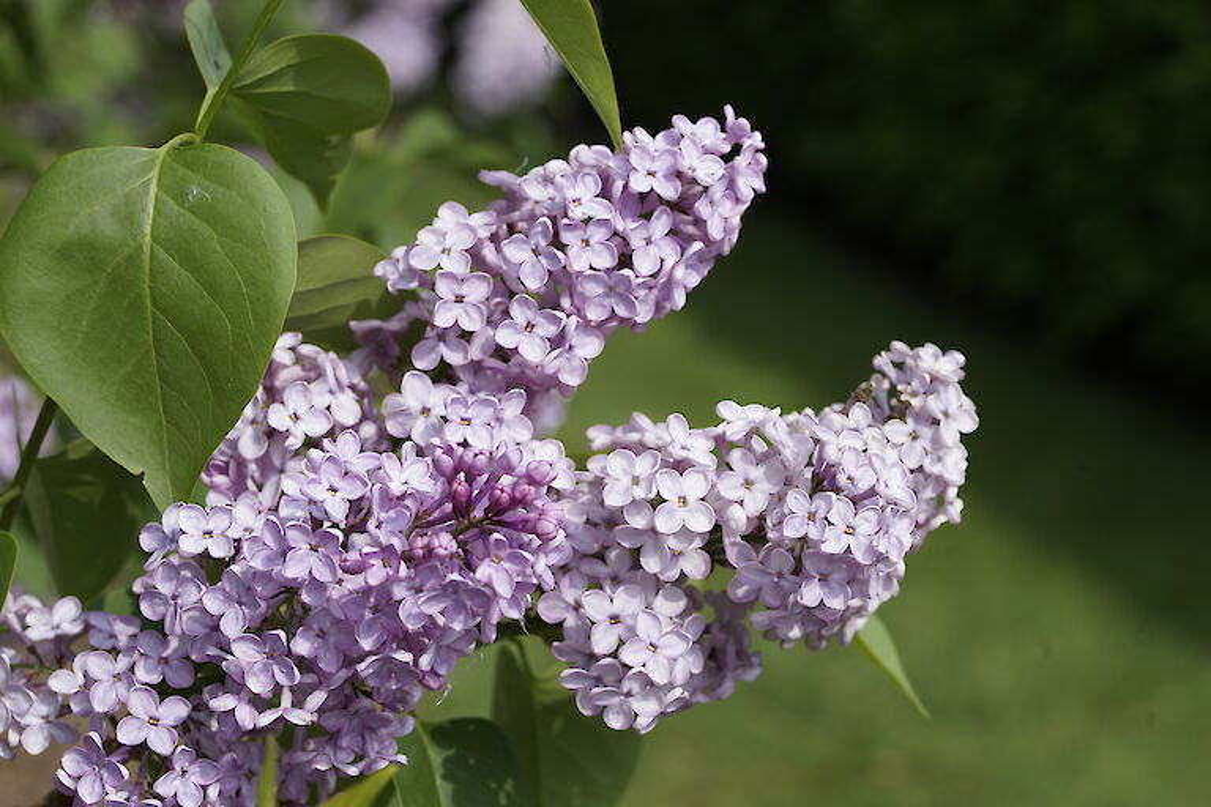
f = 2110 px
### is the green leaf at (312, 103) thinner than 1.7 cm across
No.

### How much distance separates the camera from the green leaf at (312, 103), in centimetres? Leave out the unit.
55.0

